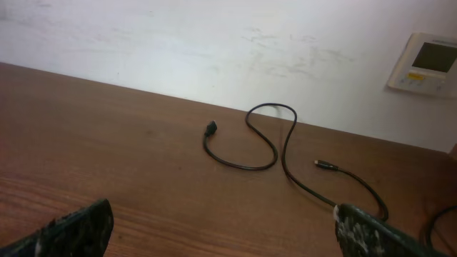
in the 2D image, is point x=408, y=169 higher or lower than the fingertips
higher

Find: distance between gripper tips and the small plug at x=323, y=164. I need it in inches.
16.1 in

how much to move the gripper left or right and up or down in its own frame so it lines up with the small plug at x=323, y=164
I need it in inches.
right: 7.4 in, down: 7.2 in

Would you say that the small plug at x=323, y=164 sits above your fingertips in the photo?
yes

